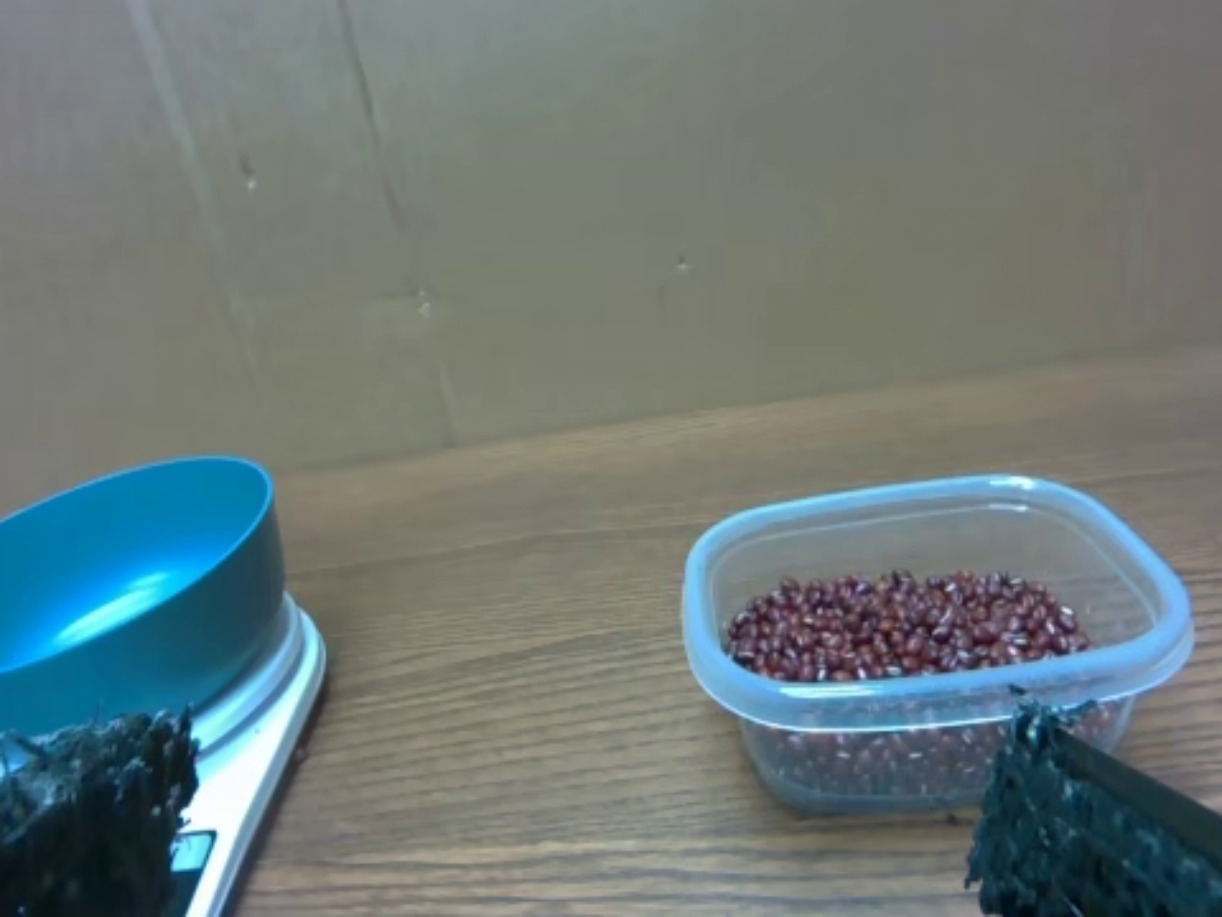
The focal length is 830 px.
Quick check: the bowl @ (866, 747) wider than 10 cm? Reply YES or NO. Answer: YES
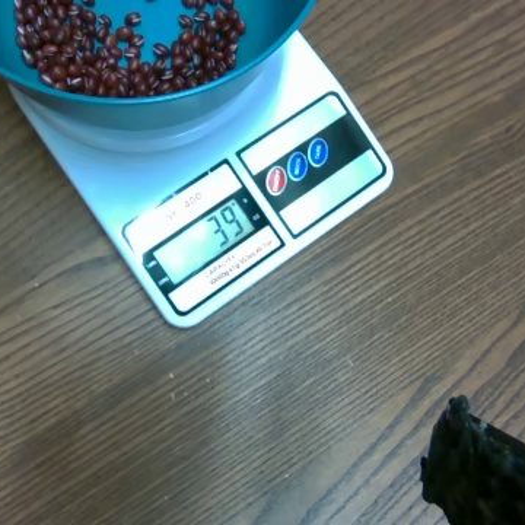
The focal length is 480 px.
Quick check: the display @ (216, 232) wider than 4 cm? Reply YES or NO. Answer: NO
